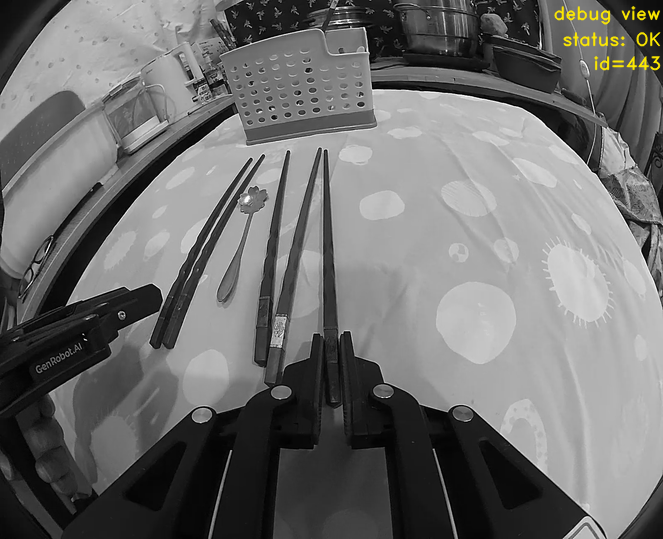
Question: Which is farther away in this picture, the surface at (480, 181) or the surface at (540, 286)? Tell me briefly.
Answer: Looks like the surface at (480, 181).

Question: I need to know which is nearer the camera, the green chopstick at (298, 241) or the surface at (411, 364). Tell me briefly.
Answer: The surface at (411, 364), it seems.

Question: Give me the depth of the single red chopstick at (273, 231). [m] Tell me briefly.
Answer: Roughly 0.185m.

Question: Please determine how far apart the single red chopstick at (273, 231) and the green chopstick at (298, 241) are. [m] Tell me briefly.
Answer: Estimated: 0.024m.

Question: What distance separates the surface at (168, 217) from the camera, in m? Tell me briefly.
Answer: The camera is 0.245m from the surface at (168, 217).

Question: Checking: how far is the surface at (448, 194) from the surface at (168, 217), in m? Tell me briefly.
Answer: I get 0.288m.

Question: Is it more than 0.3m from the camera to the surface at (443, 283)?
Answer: No

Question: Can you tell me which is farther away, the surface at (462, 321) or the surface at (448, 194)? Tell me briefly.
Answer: The surface at (448, 194) is farther.

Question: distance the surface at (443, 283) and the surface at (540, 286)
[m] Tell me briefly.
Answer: Around 0.067m, point to point.

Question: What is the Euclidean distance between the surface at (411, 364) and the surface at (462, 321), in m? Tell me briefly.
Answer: Straight line: 0.036m.

